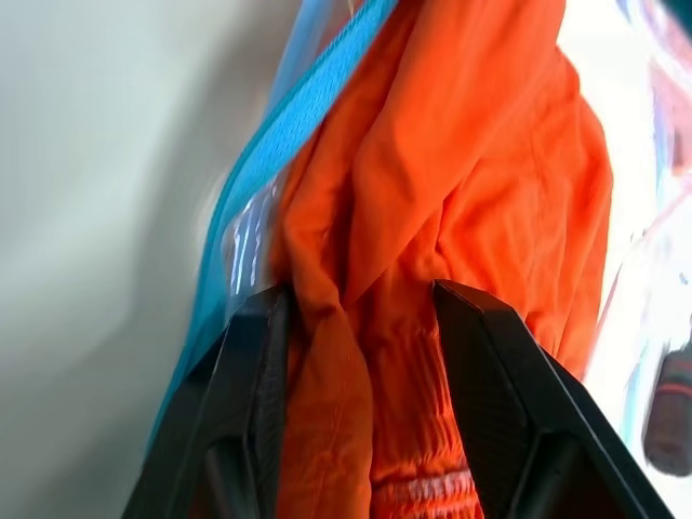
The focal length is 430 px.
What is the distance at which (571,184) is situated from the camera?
0.144 metres

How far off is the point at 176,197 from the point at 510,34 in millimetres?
88

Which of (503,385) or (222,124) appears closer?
(503,385)

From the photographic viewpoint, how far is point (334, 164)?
93mm

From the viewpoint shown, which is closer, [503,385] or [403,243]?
[503,385]

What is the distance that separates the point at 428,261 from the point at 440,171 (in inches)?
0.83

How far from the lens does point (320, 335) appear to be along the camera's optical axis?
8.9cm

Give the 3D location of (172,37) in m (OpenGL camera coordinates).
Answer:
(-0.040, 0.052, -0.101)

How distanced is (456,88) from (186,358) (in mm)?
83

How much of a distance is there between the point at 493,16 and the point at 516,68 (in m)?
0.013

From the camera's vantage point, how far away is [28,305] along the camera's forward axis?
78 mm

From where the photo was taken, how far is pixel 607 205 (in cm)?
15.4

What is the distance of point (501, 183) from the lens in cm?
12.0

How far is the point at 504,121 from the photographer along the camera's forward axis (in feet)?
0.350

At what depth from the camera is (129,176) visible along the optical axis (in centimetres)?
9.3

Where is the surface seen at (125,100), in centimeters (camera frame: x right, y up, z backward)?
(-4.8, 3.5, -9.4)

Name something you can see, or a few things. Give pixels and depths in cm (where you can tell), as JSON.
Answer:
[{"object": "blue zipper", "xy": [314, 107], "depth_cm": 8.6}, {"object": "orange cloth", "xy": [476, 162]}]

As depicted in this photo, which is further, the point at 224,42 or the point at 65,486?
the point at 224,42
